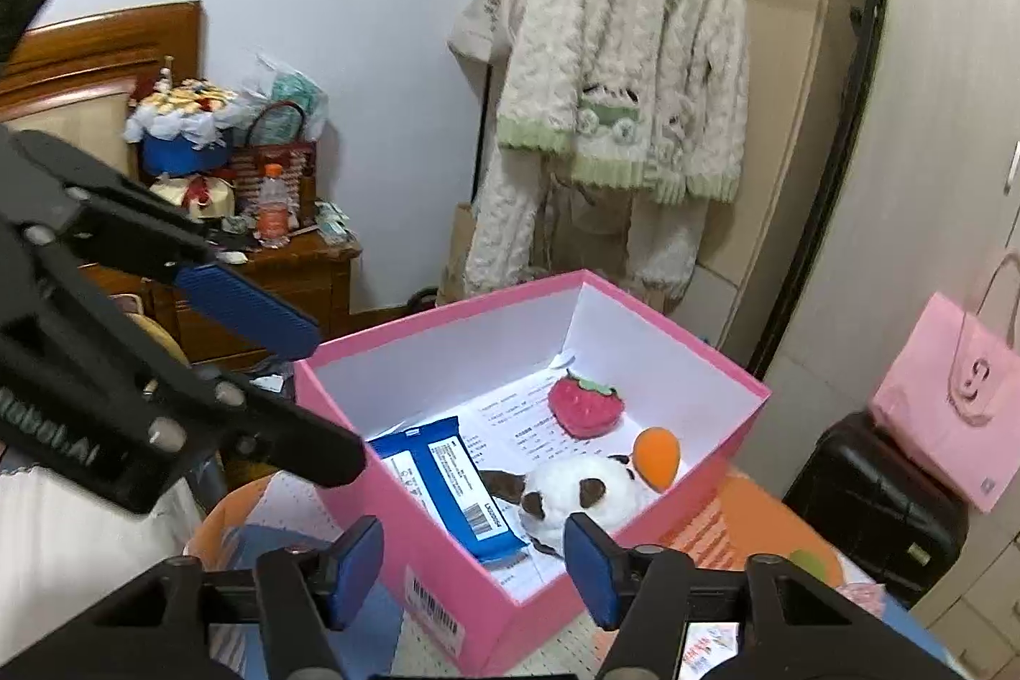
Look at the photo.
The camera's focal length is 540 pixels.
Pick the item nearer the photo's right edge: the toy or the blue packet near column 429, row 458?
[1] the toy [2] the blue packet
1
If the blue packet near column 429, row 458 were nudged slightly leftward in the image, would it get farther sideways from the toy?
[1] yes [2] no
1
